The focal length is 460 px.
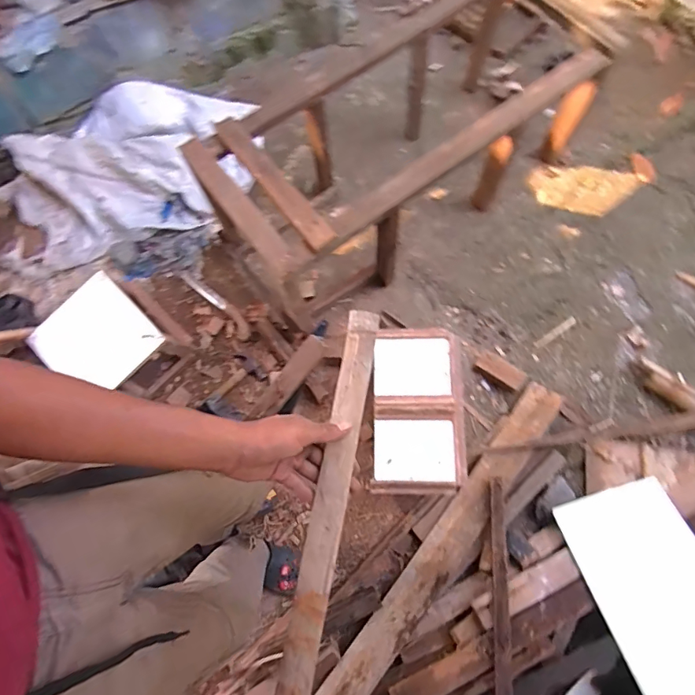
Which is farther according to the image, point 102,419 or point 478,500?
point 478,500

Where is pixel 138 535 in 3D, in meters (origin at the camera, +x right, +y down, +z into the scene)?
(-0.238, 0.215, 0.515)

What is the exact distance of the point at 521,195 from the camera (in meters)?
1.540

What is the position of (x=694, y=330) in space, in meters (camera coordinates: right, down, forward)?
(1.058, -0.050, 1.392)

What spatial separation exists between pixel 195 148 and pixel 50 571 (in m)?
1.001

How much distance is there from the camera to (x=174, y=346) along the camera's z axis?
4.120ft

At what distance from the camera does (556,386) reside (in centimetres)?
135.1

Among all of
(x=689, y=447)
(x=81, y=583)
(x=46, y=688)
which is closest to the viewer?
(x=46, y=688)

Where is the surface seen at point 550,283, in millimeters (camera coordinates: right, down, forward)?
(645, -200, 1450)

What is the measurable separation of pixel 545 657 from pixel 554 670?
39mm

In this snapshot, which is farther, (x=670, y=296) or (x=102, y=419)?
(x=670, y=296)

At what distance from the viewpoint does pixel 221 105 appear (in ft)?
5.353

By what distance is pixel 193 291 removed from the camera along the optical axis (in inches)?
59.06

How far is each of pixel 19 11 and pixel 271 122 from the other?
3.053 feet

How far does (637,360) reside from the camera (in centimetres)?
134.6

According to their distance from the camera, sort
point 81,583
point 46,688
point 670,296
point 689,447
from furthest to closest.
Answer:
point 670,296 > point 689,447 > point 81,583 > point 46,688

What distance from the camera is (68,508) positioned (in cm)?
46.1

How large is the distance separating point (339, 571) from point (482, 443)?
517 mm

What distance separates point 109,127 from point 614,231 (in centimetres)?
174.6

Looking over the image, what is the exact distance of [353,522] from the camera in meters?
1.221

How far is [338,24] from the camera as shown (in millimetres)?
1763

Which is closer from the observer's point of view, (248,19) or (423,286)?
(423,286)

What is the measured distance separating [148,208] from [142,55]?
0.507m
